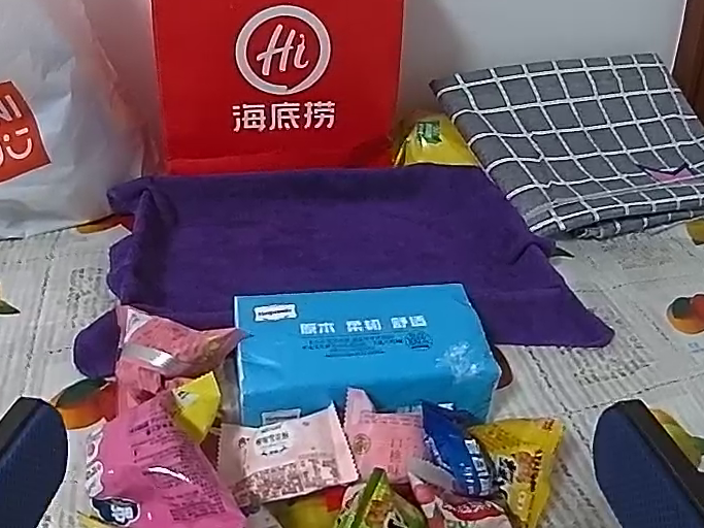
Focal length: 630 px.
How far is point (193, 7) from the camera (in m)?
0.51
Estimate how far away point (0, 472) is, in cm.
8.1
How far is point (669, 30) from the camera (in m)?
0.76
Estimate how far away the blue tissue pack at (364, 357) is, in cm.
37.8
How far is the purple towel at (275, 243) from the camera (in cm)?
51.8
